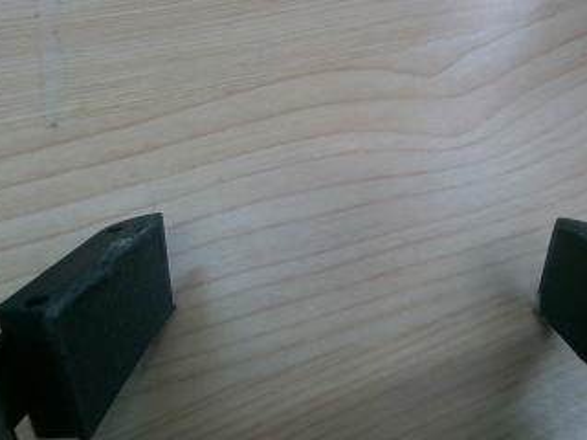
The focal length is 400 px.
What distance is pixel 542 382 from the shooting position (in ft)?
0.293

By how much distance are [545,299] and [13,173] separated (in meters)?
0.150

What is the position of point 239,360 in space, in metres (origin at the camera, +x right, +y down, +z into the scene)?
(-0.013, 0.033, 0.095)

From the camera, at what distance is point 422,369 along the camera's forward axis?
0.092 meters

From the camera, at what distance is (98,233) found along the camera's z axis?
80 mm

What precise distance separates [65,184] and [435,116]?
0.372 ft

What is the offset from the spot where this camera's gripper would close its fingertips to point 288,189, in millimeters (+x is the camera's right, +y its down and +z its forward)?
(-18, -15, 2)

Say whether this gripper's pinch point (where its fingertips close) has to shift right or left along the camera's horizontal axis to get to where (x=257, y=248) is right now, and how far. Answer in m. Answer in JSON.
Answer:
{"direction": "left", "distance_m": 0.026}

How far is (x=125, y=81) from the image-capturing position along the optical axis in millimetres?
134

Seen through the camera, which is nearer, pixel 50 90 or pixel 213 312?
pixel 213 312

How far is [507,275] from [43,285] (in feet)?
0.334

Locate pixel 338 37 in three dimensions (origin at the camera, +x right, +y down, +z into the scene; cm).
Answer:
(1.6, -6.5, 14.0)

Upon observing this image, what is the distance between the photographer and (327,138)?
4.77 inches

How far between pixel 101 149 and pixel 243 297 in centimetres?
6.4

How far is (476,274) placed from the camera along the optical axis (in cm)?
10.1

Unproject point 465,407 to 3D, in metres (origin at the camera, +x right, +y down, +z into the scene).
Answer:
(0.039, 0.043, 0.088)

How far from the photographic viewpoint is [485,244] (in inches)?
4.11

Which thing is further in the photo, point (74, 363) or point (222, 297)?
point (222, 297)

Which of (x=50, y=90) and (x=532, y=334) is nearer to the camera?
(x=532, y=334)

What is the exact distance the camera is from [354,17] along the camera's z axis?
144 mm

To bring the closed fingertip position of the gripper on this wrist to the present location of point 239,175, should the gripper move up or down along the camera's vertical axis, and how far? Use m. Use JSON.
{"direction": "up", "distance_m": 0.020}

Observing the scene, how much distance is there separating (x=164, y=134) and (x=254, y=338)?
68 millimetres

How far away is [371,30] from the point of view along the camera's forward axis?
0.141 m

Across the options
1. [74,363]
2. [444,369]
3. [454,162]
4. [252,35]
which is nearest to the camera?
[74,363]

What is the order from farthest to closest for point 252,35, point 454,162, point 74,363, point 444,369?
point 252,35
point 454,162
point 444,369
point 74,363

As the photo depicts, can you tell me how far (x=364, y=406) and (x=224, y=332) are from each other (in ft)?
0.121

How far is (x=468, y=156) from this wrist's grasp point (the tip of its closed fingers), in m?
0.044
